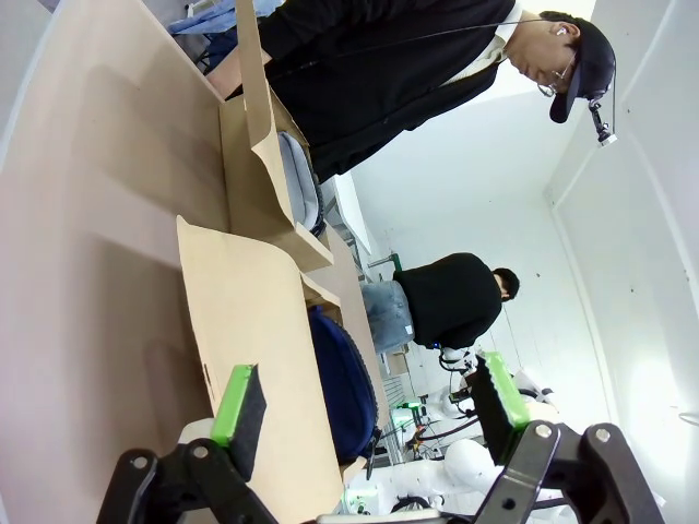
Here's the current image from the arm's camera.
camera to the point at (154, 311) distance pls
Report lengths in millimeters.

around 306 mm

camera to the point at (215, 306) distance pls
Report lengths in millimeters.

around 265 mm

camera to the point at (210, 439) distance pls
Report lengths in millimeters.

around 97 mm

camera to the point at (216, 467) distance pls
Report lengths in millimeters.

around 85 mm

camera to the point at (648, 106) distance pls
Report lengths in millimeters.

around 2192 mm

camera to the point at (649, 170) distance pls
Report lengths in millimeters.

around 2400 mm

